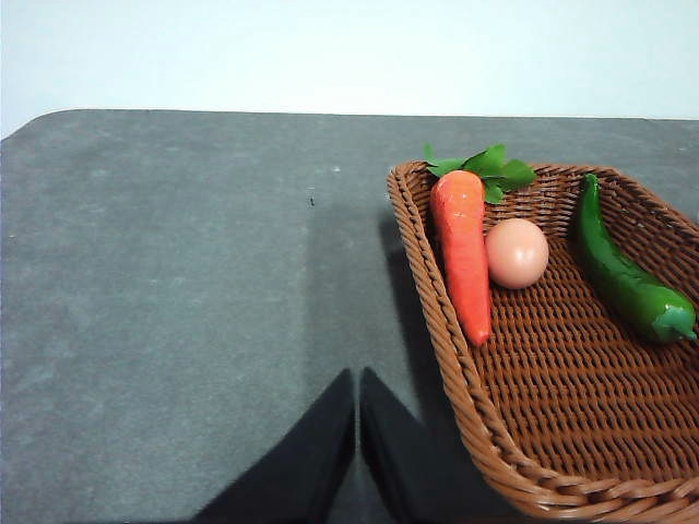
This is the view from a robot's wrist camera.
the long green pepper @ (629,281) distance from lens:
31 centimeters
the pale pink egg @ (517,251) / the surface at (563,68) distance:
50 centimeters
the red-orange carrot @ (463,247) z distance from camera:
32 centimeters
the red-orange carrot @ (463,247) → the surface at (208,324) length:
17 centimeters
